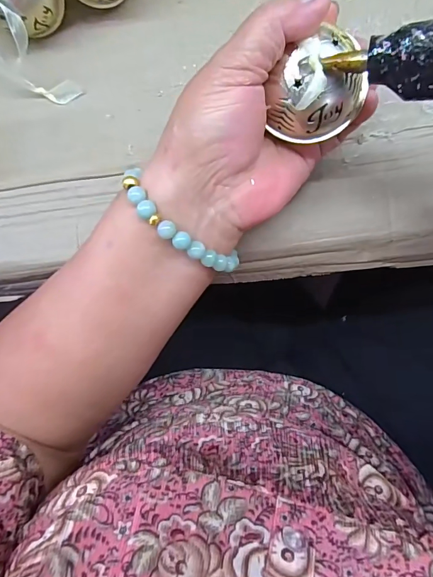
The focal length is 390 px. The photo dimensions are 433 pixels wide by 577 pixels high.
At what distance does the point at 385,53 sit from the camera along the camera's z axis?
14.9 cm

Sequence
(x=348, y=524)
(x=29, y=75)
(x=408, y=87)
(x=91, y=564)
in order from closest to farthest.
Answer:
(x=408, y=87)
(x=91, y=564)
(x=348, y=524)
(x=29, y=75)

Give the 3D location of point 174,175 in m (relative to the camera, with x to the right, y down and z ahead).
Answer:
(-0.020, -0.054, 0.184)

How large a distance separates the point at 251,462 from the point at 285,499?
4.5 centimetres

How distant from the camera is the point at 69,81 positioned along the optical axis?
0.868ft

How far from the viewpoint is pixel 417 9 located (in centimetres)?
24.4

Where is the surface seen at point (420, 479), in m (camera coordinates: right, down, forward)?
(0.182, 0.168, 0.354)

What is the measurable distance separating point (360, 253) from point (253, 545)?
0.17m

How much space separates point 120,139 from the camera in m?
0.27

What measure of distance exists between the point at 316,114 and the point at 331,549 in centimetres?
20.9

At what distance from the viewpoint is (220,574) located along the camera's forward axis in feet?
0.59

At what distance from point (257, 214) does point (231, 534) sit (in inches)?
6.04

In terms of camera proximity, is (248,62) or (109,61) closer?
(248,62)

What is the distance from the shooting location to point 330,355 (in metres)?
0.45

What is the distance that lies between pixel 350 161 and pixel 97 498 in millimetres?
231

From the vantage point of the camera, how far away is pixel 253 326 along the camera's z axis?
1.511 ft

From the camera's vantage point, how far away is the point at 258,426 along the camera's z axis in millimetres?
284

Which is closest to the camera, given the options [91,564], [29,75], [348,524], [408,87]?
[408,87]

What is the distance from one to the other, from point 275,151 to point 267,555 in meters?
0.20

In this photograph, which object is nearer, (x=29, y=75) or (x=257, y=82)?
(x=257, y=82)

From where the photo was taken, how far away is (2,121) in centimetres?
26.9

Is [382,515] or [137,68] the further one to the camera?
[137,68]

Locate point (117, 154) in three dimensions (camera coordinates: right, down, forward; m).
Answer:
(-0.068, -0.093, 0.266)
